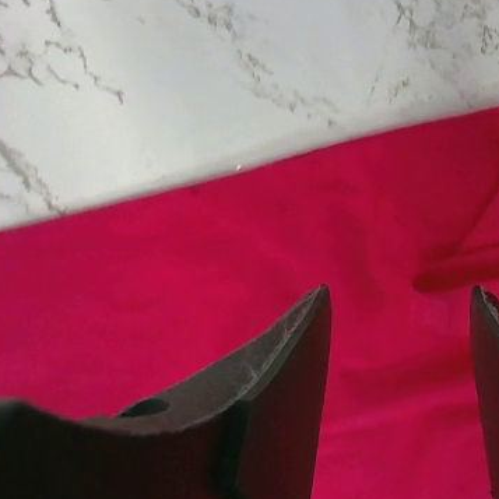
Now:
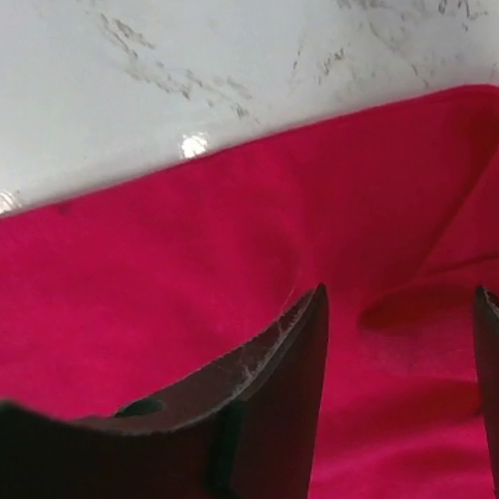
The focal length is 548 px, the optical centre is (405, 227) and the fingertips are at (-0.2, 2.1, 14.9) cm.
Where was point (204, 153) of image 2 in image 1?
[302, 151]
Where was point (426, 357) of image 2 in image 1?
[460, 321]
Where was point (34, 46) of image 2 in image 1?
[189, 72]
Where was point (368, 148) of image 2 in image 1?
[423, 152]
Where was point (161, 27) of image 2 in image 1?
[279, 59]
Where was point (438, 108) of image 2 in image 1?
[477, 123]
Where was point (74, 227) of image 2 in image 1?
[201, 204]
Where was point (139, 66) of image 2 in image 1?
[260, 87]
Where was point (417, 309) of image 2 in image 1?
[457, 280]
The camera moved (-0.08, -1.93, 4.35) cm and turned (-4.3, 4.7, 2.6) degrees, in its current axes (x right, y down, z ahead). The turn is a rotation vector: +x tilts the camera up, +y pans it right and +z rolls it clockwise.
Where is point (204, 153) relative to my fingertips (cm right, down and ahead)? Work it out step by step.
In image 1: (302, 151)
Lens distortion: small
With the camera's turn undone = (302, 151) rotated by (4.3, -4.7, -2.6) degrees = (248, 113)
Disparity in x = 248 − 204 = 44 px
Pixels from centre = 248 − 405 = -157 px
Depth = (focal length × move right − pixels from centre × move ahead) ÷ disparity = (548 × (-0.08) − (-157) × 4.35) ÷ 44 = (-43.84 − (-682.95)) ÷ 44 = 639.11 ÷ 44 = 14.5 cm
Right of the camera = (x − centre x) × depth ÷ focal length = (204 − 405) × 14.5 ÷ 548 = -5.3 cm
Down from the camera = (y − centre y) × depth ÷ focal length = (153 − 227) × 14.5 ÷ 548 = -2.0 cm
Offset = (right, down, depth) − fingertips = (-5.3, -2.0, 14.5) − (-0.2, 2.1, 14.9) = (-5.1, -4.1, -0.4) cm
Is that point where the fingertips would close? no
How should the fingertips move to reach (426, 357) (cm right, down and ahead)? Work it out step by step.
In image 1: (460, 321)
Lens distortion: small
With the camera's turn undone = (460, 321) rotated by (4.3, -4.7, -2.6) degrees = (418, 277)
Disparity in y = 277 − 357 = -80 px
Pixels from centre = 277 − 227 = 50 px
Depth = (focal length × move down − pixels from centre × move ahead) ÷ disparity = (548 × (-1.93) − 50 × 4.35) ÷ (-80) = (-1057.64 − 217.5) ÷ (-80) = -1275.14 ÷ (-80) = 15.9 cm
Right of the camera = (x − centre x) × depth ÷ focal length = (426 − 405) × 15.9 ÷ 548 = 0.6 cm
Down from the camera = (y − centre y) × depth ÷ focal length = (357 − 227) × 15.9 ÷ 548 = 3.8 cm
Offset = (right, down, depth) − fingertips = (0.6, 3.8, 15.9) − (-0.2, 2.1, 14.9) = (0.8, 1.7, 1.0) cm
Is that point where the fingertips would close? no
